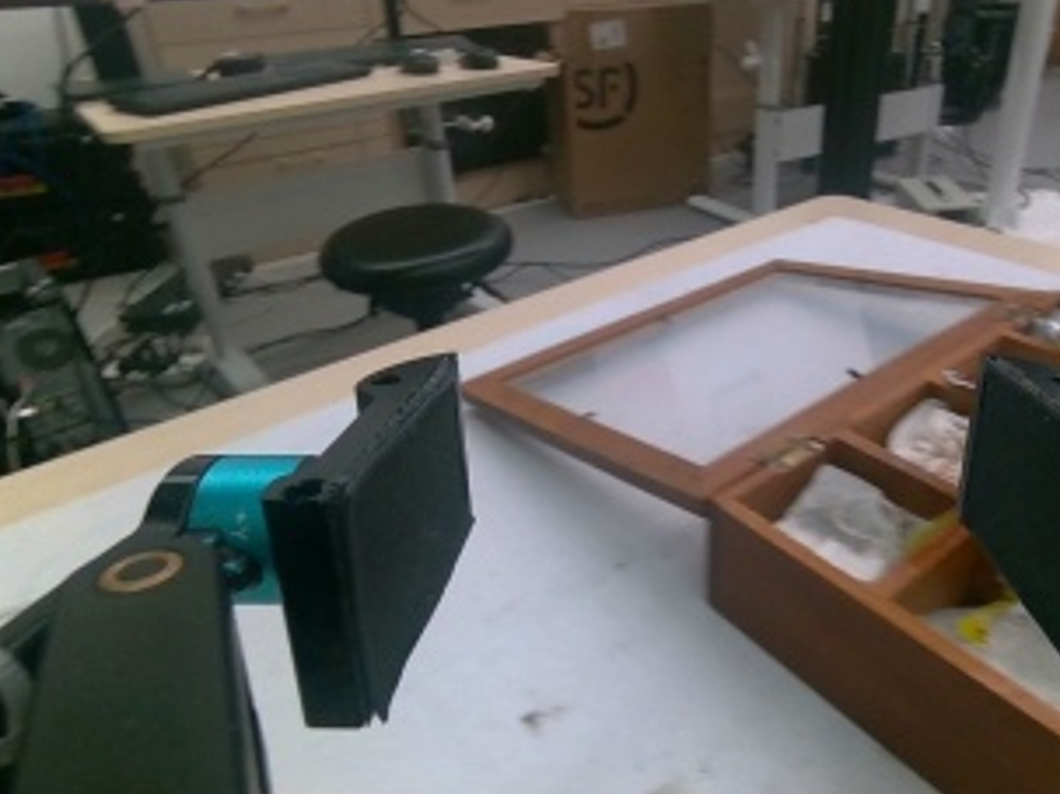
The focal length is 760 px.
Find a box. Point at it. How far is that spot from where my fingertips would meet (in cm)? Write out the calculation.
Where the fingertips would meet: pixel (712, 445), depth ≈ 11.4 cm
Box: pixel (627, 106), depth ≈ 255.8 cm
Forward = object depth − fingertip depth = 255.8 − 11.4 = 244.4 cm
Right of the fingertips ≈ -7.6 cm
Down from the fingertips ≈ -98.1 cm
Straight-line distance = √(forward² + right² + down²) = √(244.4² + (-7.6)² + (-98.1)²) = 263.5 cm
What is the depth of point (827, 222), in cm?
67.3
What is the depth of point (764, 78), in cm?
226.7
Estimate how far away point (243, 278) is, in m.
2.275
